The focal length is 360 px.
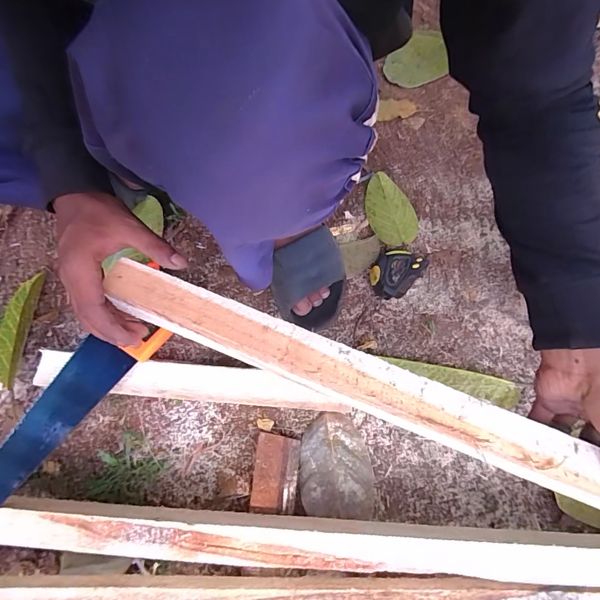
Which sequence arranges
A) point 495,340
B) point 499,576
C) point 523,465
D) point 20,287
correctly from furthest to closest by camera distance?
point 20,287 → point 495,340 → point 499,576 → point 523,465

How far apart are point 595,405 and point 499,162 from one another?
8.62 inches

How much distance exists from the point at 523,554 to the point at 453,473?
0.122 metres

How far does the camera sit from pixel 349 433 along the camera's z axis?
51.0 cm

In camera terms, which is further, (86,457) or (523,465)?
(86,457)

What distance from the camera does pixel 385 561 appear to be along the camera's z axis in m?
0.382

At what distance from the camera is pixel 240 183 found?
0.178m

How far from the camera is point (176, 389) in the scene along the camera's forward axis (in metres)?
0.488

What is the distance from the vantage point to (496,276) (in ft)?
1.907

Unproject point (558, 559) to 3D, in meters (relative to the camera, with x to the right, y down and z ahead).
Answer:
(0.270, 0.271, 0.379)

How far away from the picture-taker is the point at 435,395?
315mm

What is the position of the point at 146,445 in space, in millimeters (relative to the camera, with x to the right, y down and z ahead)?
(-212, 201, 500)

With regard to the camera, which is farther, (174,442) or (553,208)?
(174,442)

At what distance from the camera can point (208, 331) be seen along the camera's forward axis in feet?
1.054

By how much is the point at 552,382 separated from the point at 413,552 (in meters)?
0.231

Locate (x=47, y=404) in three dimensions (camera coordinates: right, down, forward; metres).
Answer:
(-0.327, 0.136, 0.468)

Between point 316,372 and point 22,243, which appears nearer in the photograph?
point 316,372

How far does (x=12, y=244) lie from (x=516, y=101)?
825 millimetres

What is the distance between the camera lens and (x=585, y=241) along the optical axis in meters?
0.291

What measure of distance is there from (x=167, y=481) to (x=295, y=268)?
0.341m

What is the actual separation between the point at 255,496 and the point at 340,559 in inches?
4.90

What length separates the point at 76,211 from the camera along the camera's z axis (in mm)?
328

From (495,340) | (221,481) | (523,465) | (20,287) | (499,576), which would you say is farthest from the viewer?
(20,287)
